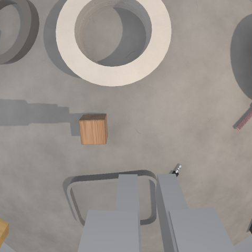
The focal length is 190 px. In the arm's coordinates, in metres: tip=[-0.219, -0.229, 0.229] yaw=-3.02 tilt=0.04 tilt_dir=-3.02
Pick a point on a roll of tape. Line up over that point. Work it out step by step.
Roll of tape: at (107, 75)
Going straight down, the gripper lands at: (133, 118)
Offset right in the picture ≈ -0.028 m
Offset up in the picture ≈ 0.057 m
Picture right, in the arm's axes = (cos(yaw), sin(yaw)) = (cos(-3.02), sin(-3.02)) = (-0.993, -0.121)
Picture up, in the arm's axes = (-sin(yaw), cos(yaw)) = (0.121, -0.993)
Move = offset right * picture right + offset up * picture up = -0.028 * (-0.993, -0.121) + 0.057 * (0.121, -0.993) = (0.035, -0.053) m
Goal = tip + move = (-0.219, -0.229) + (0.035, -0.053) = (-0.184, -0.282) m
Length of the move = sqrt(0.035^2 + (-0.053)^2) = 0.064 m
Lined up already (within 0.02 m)? 0.064 >= 0.02, so no
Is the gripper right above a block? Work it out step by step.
Block: at (93, 129)
Going straight down, the gripper lands at: (133, 118)
Offset right in the picture ≈ -0.047 m
Offset up in the picture ≈ -0.004 m
Picture right, in the arm's axes = (cos(yaw), sin(yaw)) = (cos(-3.02), sin(-3.02)) = (-0.993, -0.121)
Picture up, in the arm's axes = (-sin(yaw), cos(yaw)) = (0.121, -0.993)
Move = offset right * picture right + offset up * picture up = -0.047 * (-0.993, -0.121) + (-0.004) * (0.121, -0.993) = (0.046, 0.010) m
Goal = tip + move = (-0.219, -0.229) + (0.046, 0.010) = (-0.173, -0.219) m
Length of the move = sqrt(0.046^2 + 0.010^2) = 0.047 m
Lined up (within 0.02 m)? 0.047 >= 0.02, so no
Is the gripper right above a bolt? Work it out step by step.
Bolt: at (249, 115)
Going straight down, the gripper lands at: (133, 118)
Offset right in the picture ≈ 0.169 m
Offset up in the picture ≈ 0.009 m
Picture right, in the arm's axes = (cos(yaw), sin(yaw)) = (cos(-3.02), sin(-3.02)) = (-0.993, -0.121)
Picture up, in the arm's axes = (-sin(yaw), cos(yaw)) = (0.121, -0.993)
Move = offset right * picture right + offset up * picture up = 0.169 * (-0.993, -0.121) + 0.009 * (0.121, -0.993) = (-0.167, -0.029) m
Goal = tip + move = (-0.219, -0.229) + (-0.167, -0.029) = (-0.386, -0.258) m
Length of the move = sqrt((-0.167)^2 + (-0.029)^2) = 0.169 m
Lined up (within 0.02 m)? 0.169 >= 0.02, so no
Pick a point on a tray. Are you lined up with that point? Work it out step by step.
Tray: at (107, 195)
Going straight down, the gripper lands at: (133, 118)
Offset right in the picture ≈ -0.037 m
Offset up in the picture ≈ -0.120 m
Picture right, in the arm's axes = (cos(yaw), sin(yaw)) = (cos(-3.02), sin(-3.02)) = (-0.993, -0.121)
Picture up, in the arm's axes = (-sin(yaw), cos(yaw)) = (0.121, -0.993)
Move = offset right * picture right + offset up * picture up = -0.037 * (-0.993, -0.121) + (-0.120) * (0.121, -0.993) = (0.022, 0.124) m
Goal = tip + move = (-0.219, -0.229) + (0.022, 0.124) = (-0.197, -0.105) m
Length of the move = sqrt(0.022^2 + 0.124^2) = 0.126 m
Lined up (within 0.02 m)? 0.126 >= 0.02, so no
